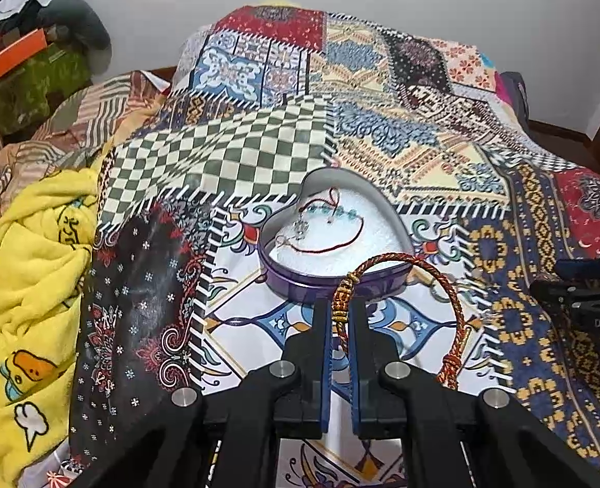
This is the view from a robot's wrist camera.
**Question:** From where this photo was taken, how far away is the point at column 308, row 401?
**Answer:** It's about 2.9 in away.

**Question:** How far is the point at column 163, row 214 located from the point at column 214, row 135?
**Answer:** Roughly 4.7 in in a straight line.

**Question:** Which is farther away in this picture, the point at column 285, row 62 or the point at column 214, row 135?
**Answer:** The point at column 285, row 62, by depth.

